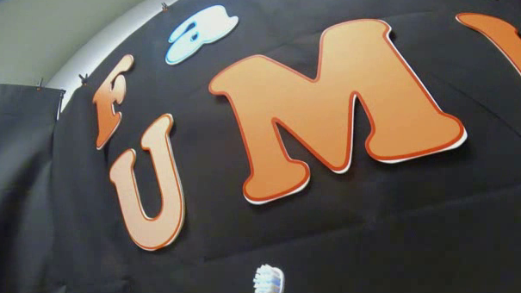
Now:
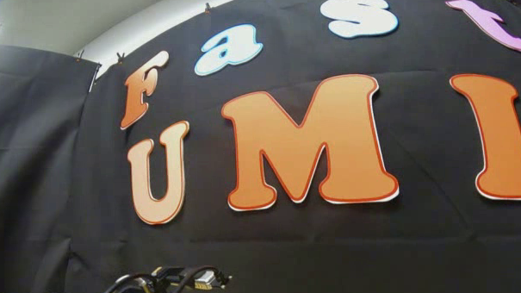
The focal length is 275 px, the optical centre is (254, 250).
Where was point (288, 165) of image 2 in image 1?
[315, 127]
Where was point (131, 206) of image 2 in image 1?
[125, 233]
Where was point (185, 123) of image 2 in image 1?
[167, 116]
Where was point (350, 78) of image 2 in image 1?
[354, 24]
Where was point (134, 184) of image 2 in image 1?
[124, 207]
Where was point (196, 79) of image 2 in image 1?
[170, 69]
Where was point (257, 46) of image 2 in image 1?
[232, 19]
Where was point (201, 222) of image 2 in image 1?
[213, 232]
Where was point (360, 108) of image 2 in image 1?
[381, 49]
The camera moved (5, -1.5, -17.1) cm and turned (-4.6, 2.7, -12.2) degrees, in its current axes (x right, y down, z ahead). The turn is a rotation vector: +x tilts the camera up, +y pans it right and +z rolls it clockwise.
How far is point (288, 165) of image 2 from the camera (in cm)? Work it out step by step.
In image 1: (315, 127)
Lens distortion: too large to triangulate
Depth ~ 52.5 cm
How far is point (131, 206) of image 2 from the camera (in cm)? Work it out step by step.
In image 1: (125, 233)
Lens distortion: too large to triangulate
Depth ~ 79.1 cm
